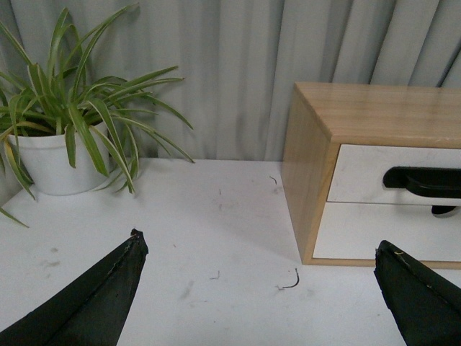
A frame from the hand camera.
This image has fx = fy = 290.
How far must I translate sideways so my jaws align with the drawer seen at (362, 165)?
From here, 14.7cm right.
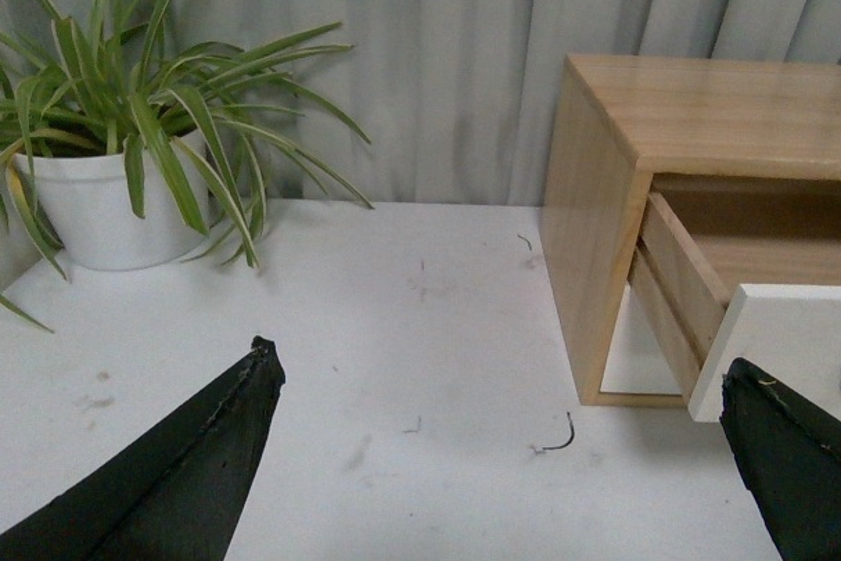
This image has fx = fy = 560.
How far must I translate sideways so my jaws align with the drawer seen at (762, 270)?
From here, 20.4cm right.
